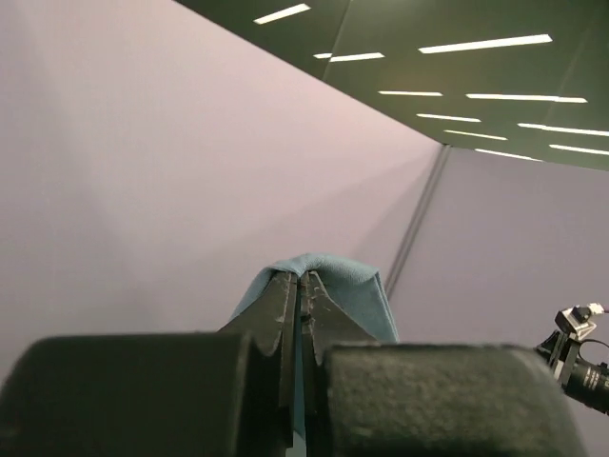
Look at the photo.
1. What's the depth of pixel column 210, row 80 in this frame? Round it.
31 in
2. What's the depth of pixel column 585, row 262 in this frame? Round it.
34 in
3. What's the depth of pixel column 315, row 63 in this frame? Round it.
100 in
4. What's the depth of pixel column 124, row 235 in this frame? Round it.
32 in
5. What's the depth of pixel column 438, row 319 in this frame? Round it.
45 in
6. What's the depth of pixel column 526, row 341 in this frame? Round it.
36 in
